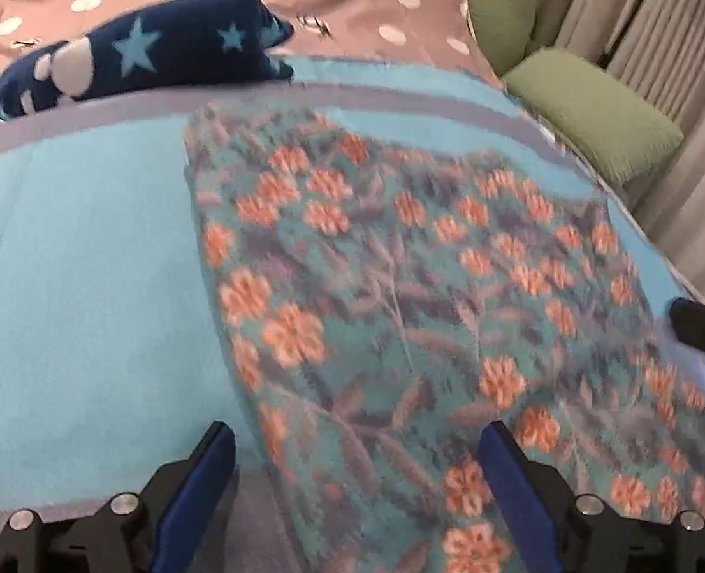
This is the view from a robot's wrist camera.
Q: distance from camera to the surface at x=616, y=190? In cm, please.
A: 79.3 centimetres
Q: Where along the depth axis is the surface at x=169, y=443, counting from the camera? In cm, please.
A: 10.7 centimetres
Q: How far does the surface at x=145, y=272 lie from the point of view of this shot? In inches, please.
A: 6.0 inches
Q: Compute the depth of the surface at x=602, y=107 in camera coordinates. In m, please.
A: 0.813 metres
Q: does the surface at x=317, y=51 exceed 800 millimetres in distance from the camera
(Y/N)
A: N
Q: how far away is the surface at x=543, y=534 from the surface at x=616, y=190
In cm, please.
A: 99.5 centimetres
